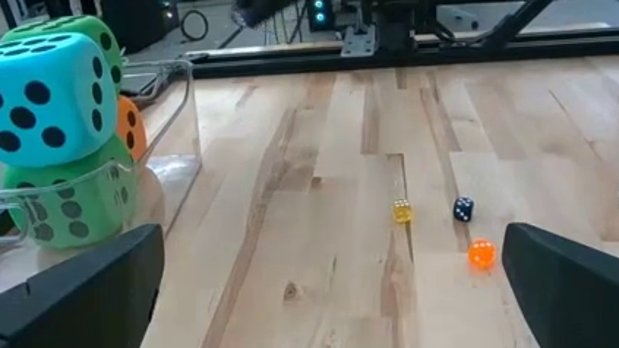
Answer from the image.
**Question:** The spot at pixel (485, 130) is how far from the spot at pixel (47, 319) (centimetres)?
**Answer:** The distance separating the spot at pixel (47, 319) and the spot at pixel (485, 130) is roughly 50.4cm.

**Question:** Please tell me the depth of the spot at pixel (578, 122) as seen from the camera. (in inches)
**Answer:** In camera coordinates, the spot at pixel (578, 122) has a depth of 19.9in.

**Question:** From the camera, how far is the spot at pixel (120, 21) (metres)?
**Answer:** The camera is separated from the spot at pixel (120, 21) by 4.288m.

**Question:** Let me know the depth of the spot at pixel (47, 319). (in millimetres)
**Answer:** From where the picture was taken, the spot at pixel (47, 319) is about 64mm away.

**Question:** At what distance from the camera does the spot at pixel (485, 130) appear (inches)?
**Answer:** The distance between the lens and the spot at pixel (485, 130) is 20.1in.

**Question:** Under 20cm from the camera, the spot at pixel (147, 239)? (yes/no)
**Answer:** yes

